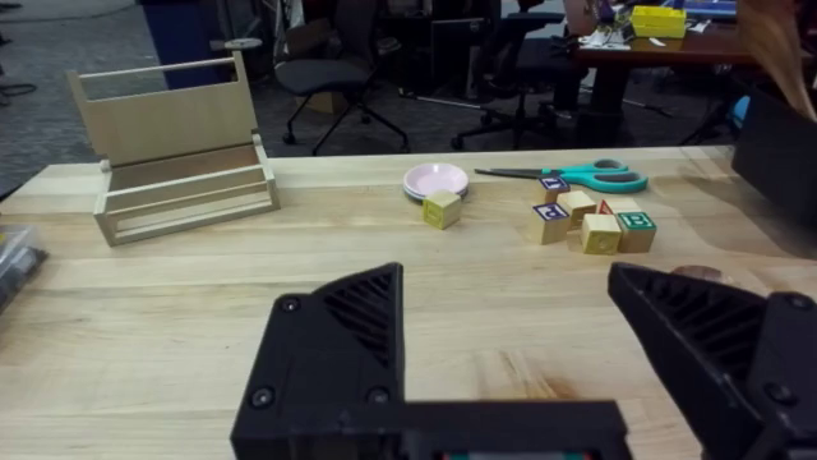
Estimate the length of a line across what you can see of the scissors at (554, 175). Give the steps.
Real size ~ 17.9 cm
Edges: (497, 175), (644, 175)
Size in pixels = 644 - 497 = 147 px
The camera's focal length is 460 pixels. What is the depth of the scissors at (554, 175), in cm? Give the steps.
Distance = focal length * real size / size in pixels = 460 * 17.9 / 147 = 56.0 cm
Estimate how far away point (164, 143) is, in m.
0.580
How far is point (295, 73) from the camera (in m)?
2.032
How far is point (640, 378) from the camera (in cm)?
35.2
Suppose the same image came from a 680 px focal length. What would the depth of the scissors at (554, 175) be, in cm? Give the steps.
Distance = focal length * real size / size in pixels = 680 * 17.9 / 147 = 82.8 cm
